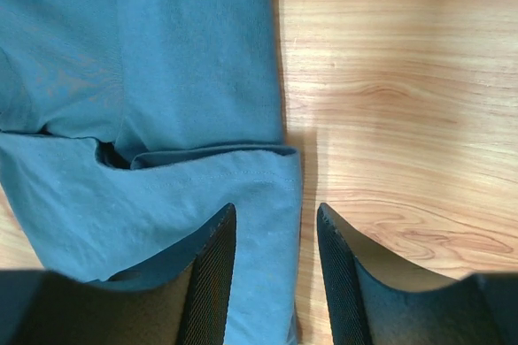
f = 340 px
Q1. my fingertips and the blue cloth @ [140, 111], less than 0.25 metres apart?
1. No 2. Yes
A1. 2

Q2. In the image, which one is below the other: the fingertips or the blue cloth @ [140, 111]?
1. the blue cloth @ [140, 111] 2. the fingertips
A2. 2

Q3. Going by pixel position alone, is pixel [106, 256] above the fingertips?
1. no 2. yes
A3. 1

